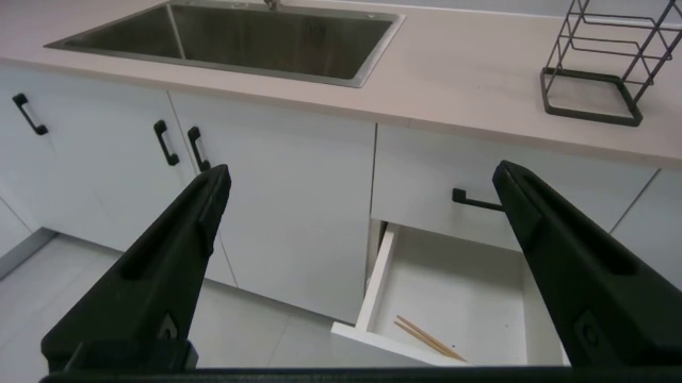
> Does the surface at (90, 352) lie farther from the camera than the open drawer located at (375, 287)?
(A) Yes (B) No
B
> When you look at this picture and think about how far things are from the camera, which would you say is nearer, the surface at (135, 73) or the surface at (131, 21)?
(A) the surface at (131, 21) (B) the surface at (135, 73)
B
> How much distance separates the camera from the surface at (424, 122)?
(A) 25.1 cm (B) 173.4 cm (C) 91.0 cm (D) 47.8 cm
D
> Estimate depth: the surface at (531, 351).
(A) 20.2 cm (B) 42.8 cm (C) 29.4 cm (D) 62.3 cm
D
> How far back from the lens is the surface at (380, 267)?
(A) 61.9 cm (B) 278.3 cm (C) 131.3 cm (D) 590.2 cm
A
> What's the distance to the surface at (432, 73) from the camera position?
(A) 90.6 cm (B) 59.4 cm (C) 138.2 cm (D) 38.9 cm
B
